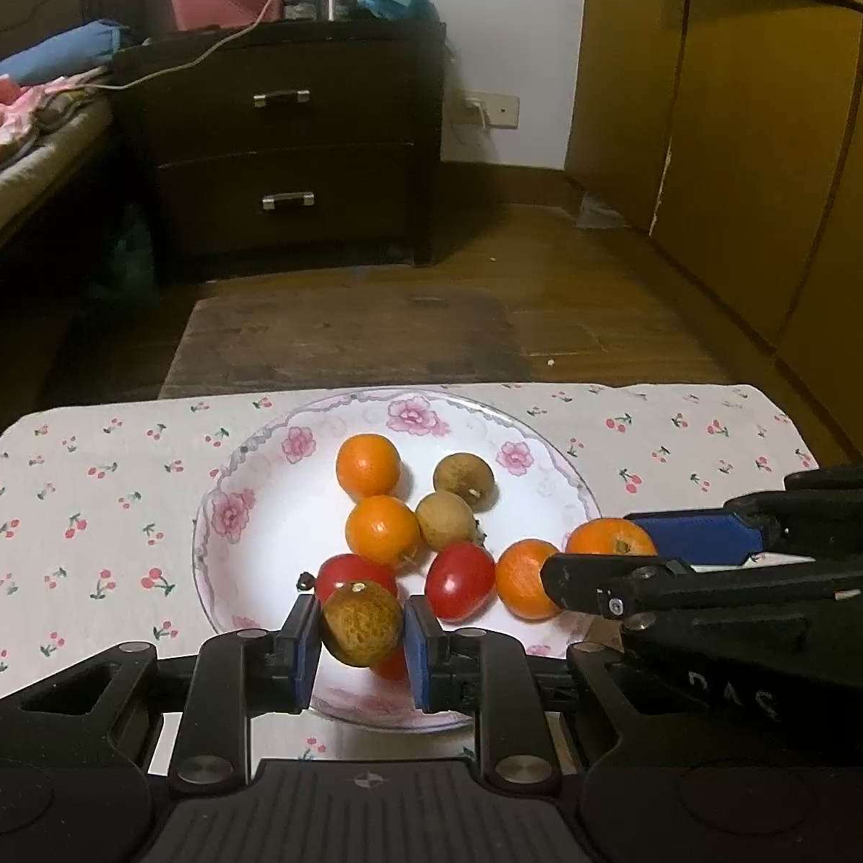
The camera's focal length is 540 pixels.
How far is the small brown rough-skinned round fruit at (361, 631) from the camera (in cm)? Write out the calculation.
Physical size ≈ 2.4 cm
Edges: (360, 666), (364, 582)
Size in the image = √((364 - 360)² + (666 - 582)²) = 84 px
Depth = focal length · physical size / size in the image = 540 · 2.4 / 84 = 15.4 cm
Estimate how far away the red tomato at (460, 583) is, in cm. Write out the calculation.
Physical size ≈ 2.8 cm
Edges: (430, 568), (488, 597)
Size in the image = √((488 - 430)² + (597 - 568)²) = 65 px
Depth = focal length · physical size / size in the image = 540 · 2.8 / 65 = 23.3 cm
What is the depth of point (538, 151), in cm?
118.5
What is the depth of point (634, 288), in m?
1.00
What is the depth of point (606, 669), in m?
0.09
